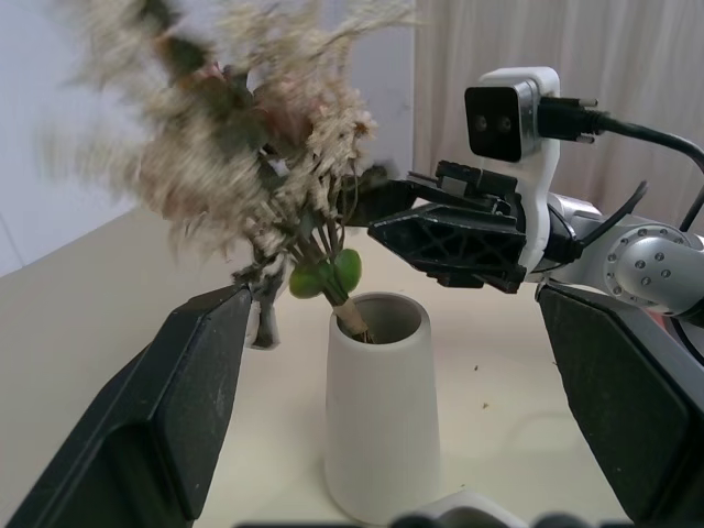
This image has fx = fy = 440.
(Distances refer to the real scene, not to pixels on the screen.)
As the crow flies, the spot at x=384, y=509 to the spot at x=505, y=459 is 4.0 inches.
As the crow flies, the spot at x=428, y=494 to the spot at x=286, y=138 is 9.5 inches.
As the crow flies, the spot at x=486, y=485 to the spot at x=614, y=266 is 6.7 inches.
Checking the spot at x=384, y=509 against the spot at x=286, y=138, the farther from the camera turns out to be the spot at x=384, y=509.
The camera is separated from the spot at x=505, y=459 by 12.3 inches.
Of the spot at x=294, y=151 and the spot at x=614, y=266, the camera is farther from the spot at x=614, y=266.
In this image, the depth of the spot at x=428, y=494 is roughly 11.1 inches.
